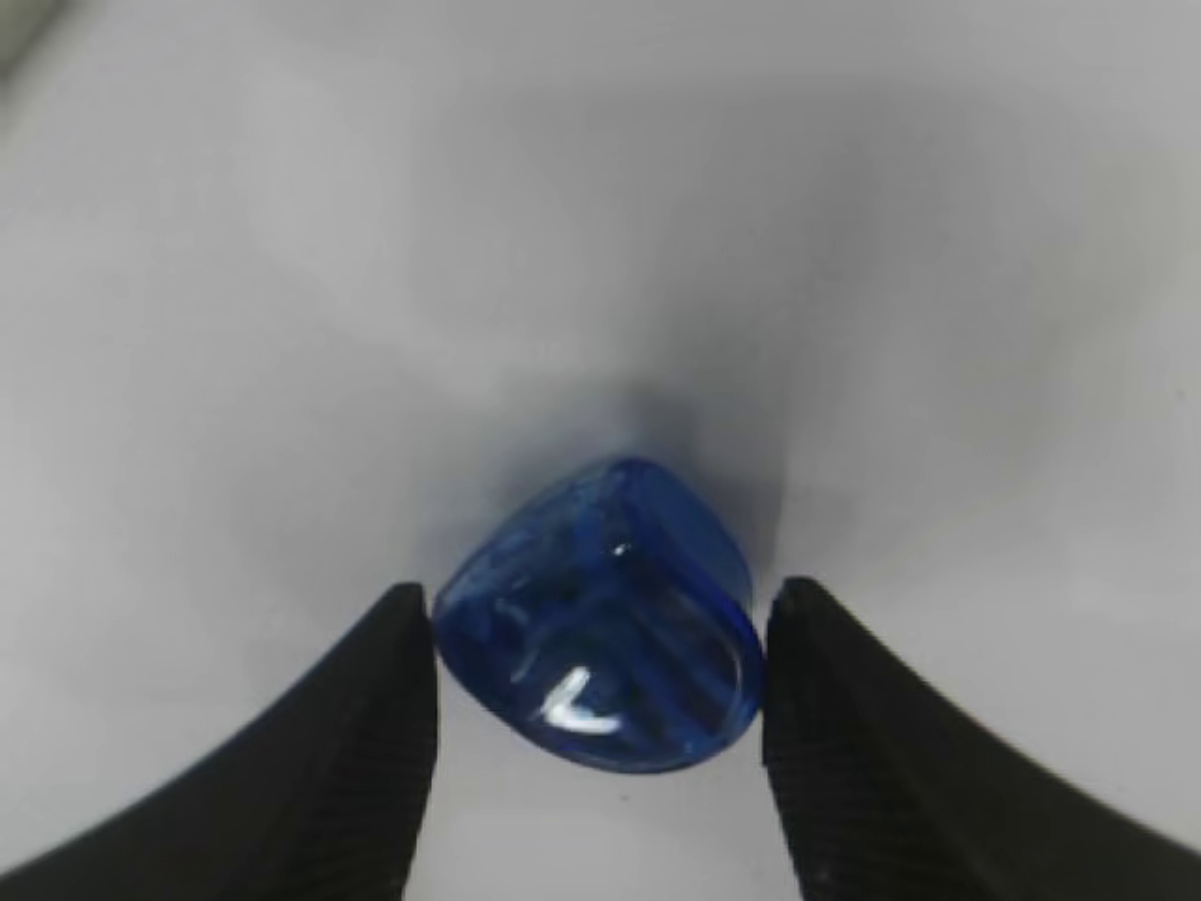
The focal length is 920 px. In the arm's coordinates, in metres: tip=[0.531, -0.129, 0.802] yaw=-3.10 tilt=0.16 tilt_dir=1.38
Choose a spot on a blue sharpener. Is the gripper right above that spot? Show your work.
Blue sharpener: pixel (601, 641)
Where the gripper would land: (595, 607)
Gap right in the picture ≈ 0.001 m
Gap up in the picture ≈ 0.001 m
Picture right, in the arm's axes = (cos(yaw), sin(yaw)) = (cos(-3.10), sin(-3.10)) = (-0.999, -0.042)
Picture up, in the arm's axes = (-sin(yaw), cos(yaw)) = (0.042, -0.999)
Move = gap right * picture right + gap up * picture up = 0.001 * (-0.999, -0.042) + 0.001 * (0.042, -0.999) = (-0.001, -0.001) m
Target = tip + move = (0.531, -0.129) + (-0.001, -0.001) = (0.530, -0.130) m
Length of the move = sqrt((-0.001)^2 + (-0.001)^2) = 0.001 m
Lined up (within 0.02 m)? 0.001 < 0.02, so yes
